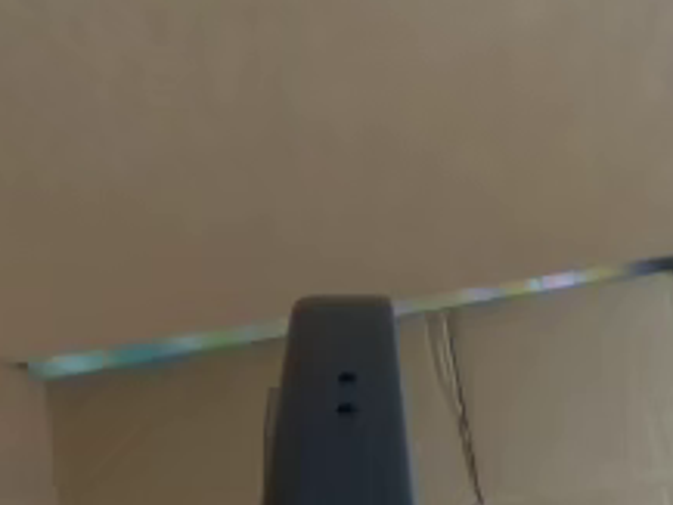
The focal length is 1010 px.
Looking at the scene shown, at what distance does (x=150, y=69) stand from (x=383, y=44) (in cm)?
11.3

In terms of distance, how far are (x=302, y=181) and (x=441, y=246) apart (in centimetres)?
23.1

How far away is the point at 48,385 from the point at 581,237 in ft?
1.936

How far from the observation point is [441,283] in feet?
3.199

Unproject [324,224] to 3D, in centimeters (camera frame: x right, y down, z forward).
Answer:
(-0.9, -1.9, 74.9)

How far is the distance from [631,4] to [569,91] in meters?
0.091

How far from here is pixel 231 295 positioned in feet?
2.931

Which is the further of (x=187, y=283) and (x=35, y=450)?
(x=35, y=450)

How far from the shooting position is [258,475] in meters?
1.046

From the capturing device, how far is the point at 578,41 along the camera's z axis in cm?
54.1

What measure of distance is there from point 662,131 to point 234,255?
0.326 meters

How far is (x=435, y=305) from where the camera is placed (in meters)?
1.054

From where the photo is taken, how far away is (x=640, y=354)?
1.029 meters

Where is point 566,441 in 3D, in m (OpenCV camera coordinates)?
(0.235, 0.194, 1.015)

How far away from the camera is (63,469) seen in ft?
3.523

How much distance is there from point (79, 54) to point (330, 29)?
0.378ft

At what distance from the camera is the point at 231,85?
516 millimetres

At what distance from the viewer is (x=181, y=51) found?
479 millimetres

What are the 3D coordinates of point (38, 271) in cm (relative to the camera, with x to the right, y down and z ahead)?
(-21.7, 1.5, 74.0)
